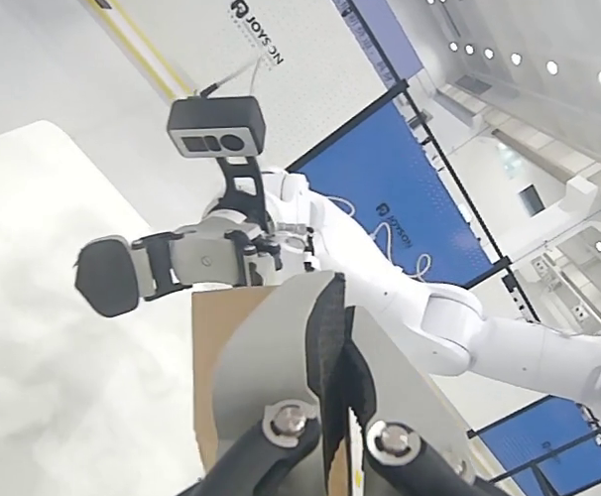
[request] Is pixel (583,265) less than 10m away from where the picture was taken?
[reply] Yes.
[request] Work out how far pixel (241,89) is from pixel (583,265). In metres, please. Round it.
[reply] Around 5.1m.
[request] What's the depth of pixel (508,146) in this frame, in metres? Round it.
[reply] Around 6.6m.
